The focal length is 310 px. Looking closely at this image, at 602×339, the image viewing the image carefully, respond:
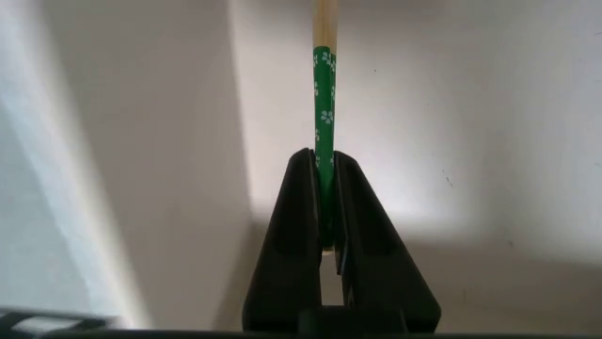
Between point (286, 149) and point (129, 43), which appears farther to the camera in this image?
point (286, 149)

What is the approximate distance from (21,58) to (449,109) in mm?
219

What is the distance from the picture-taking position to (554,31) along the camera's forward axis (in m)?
0.179

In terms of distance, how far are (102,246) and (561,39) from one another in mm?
265

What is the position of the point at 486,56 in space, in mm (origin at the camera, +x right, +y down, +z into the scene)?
(117, -70, 191)

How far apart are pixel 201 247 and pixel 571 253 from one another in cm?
26.6

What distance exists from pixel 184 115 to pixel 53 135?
0.217 feet

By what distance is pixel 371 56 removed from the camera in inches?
8.05

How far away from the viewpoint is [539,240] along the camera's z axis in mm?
228

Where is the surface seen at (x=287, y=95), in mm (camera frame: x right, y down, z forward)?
(-9, -53, 225)

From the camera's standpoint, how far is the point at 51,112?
0.335 ft

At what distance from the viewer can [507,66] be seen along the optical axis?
0.191m

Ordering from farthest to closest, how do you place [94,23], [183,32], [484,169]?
1. [484,169]
2. [183,32]
3. [94,23]

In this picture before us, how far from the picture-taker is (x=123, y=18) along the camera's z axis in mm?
120

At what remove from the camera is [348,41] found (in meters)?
0.203

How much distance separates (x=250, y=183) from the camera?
0.862 feet

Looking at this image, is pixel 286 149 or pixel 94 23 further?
pixel 286 149

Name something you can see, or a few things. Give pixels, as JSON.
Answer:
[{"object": "chopstick", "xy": [324, 85]}]
